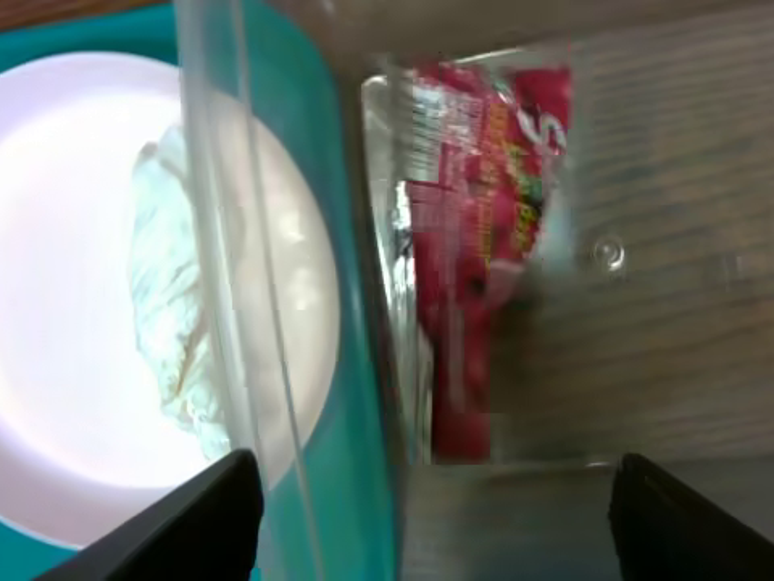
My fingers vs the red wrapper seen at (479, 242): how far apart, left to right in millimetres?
right 14 millimetres
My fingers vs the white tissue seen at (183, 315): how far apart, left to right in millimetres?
left 97 millimetres
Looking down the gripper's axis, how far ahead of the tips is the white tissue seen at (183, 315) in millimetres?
106 millimetres
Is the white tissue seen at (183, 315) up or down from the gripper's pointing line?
down
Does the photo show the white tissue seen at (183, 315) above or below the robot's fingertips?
above
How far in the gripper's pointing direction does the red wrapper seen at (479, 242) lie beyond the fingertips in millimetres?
85 millimetres
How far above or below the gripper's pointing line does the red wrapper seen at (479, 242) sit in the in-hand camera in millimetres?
up 15 millimetres
